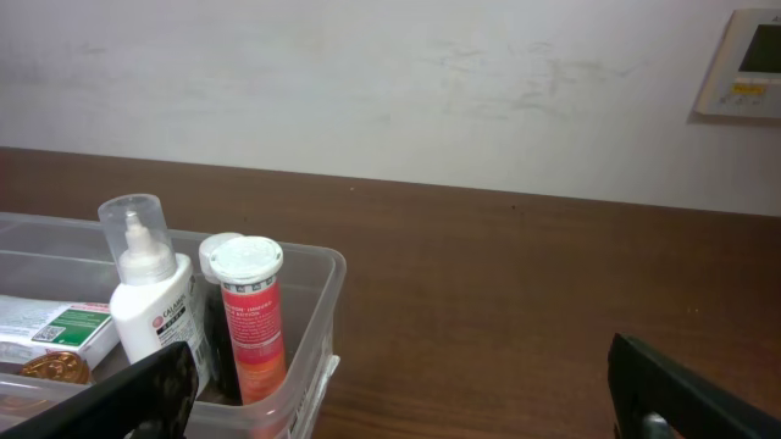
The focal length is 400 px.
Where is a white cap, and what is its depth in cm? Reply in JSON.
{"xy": [248, 257], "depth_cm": 19.2}
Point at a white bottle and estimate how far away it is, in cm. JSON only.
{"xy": [155, 304], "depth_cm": 22.6}
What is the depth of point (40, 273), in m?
0.325
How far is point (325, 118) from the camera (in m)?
0.609
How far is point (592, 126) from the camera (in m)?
0.558
